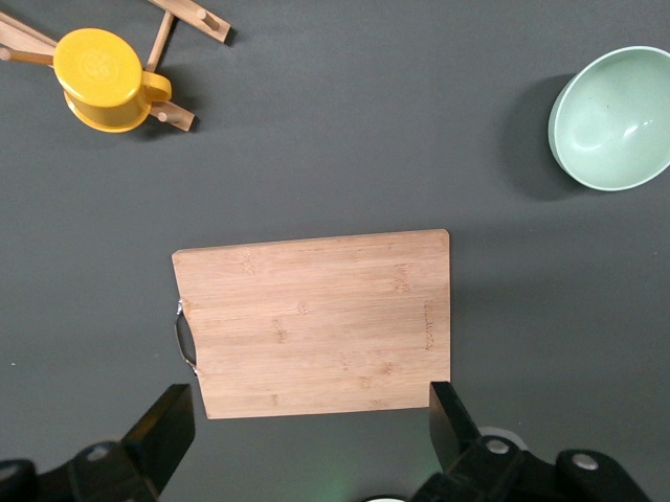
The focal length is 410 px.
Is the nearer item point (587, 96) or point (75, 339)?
point (587, 96)

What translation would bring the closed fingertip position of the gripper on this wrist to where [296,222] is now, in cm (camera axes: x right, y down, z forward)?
(-3.9, -10.2, 32.1)

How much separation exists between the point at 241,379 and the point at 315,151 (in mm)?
309

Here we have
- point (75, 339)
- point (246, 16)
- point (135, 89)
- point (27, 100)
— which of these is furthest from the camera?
point (75, 339)

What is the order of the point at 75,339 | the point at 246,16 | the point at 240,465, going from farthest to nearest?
the point at 240,465 > the point at 75,339 > the point at 246,16

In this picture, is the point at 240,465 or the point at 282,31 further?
the point at 240,465

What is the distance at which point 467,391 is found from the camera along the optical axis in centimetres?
54.6

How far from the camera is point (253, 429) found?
569 mm

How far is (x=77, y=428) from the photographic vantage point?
57.8 centimetres

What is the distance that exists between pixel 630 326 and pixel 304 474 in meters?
0.49

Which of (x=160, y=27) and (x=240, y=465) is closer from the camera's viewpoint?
(x=160, y=27)

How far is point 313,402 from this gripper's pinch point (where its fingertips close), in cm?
40.1

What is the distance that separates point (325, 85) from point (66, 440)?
0.61 metres

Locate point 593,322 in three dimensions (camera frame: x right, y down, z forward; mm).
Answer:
(325, 86, 514)

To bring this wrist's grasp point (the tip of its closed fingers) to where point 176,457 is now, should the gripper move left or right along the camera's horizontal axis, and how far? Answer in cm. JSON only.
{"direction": "left", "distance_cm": 4.4}

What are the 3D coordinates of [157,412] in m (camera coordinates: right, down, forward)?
(-0.057, 0.049, 0.126)

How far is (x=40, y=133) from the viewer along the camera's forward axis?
46.3cm

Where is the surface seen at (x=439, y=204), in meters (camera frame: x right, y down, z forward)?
(0.118, -0.060, 0.476)

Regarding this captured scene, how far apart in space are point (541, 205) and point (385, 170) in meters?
0.19

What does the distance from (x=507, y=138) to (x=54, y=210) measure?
54.0cm

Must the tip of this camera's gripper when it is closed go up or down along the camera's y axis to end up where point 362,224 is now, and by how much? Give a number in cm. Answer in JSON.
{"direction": "up", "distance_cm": 9.9}

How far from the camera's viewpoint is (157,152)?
46.6 cm

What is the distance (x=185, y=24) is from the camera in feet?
1.40

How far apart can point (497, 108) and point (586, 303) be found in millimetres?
270

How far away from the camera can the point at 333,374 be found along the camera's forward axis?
1.738 ft

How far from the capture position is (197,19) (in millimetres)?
401

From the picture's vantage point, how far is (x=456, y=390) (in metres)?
0.55
